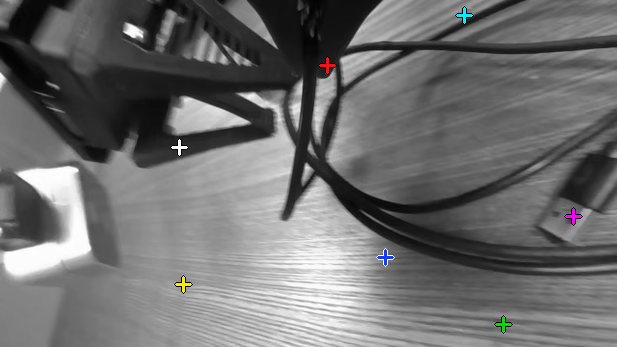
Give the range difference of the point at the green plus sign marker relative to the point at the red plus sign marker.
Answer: approx. 0.03 m
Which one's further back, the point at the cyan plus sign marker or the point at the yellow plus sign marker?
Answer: the point at the yellow plus sign marker
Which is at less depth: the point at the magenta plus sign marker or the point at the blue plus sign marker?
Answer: the point at the magenta plus sign marker
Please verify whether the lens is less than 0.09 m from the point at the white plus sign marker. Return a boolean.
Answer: false
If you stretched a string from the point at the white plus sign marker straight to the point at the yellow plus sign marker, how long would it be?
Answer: approx. 0.18 m
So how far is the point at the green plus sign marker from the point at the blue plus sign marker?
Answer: approx. 0.05 m
